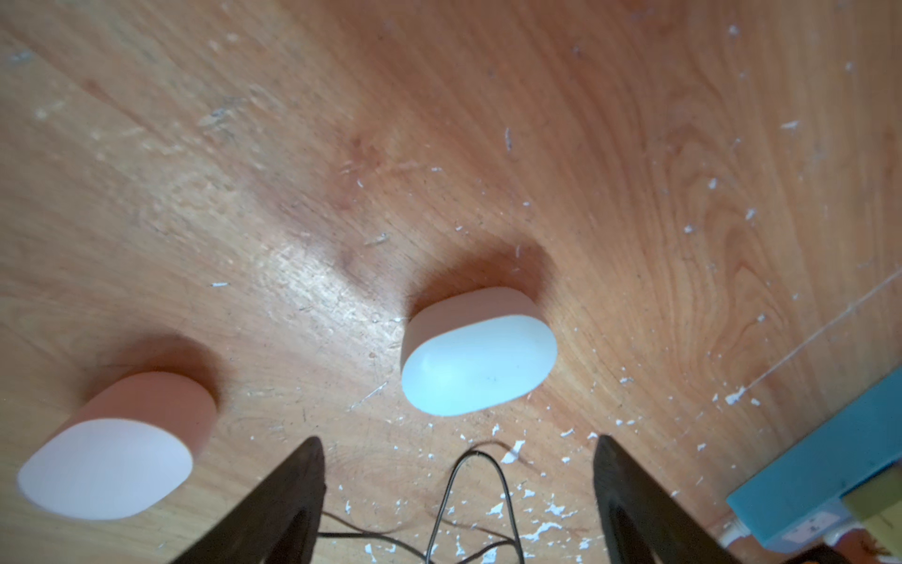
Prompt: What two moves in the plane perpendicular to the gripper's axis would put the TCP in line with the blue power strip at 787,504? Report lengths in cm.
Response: right by 24.0 and down by 15.6

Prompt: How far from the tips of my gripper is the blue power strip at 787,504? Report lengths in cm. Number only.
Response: 29.5

